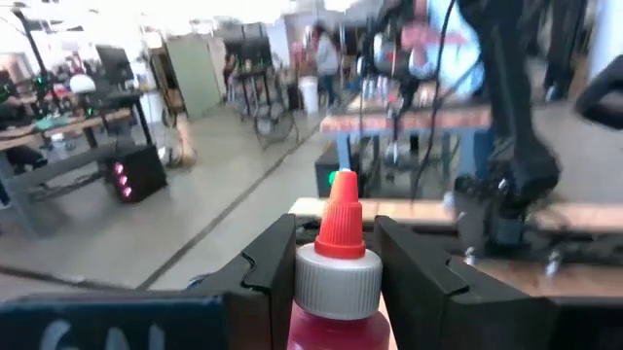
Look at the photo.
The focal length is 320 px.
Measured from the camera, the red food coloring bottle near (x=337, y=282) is 0.08 m away.
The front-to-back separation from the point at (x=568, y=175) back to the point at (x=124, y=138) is 1.02 m.
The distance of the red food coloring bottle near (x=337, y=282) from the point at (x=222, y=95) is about 5.86 m.
